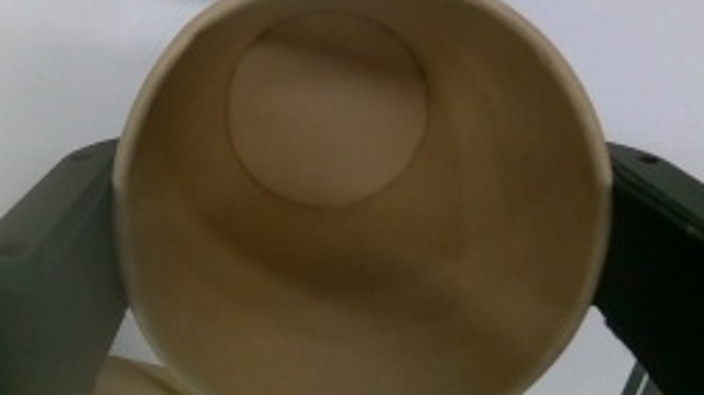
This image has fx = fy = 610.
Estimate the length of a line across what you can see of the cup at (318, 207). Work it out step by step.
Actual span ≈ 6.9 cm
Edges: (118, 207), (608, 207)
Span in pixels = 608 - 118 = 490 px
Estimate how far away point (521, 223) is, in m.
0.109
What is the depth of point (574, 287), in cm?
8.9
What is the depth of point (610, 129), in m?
0.338
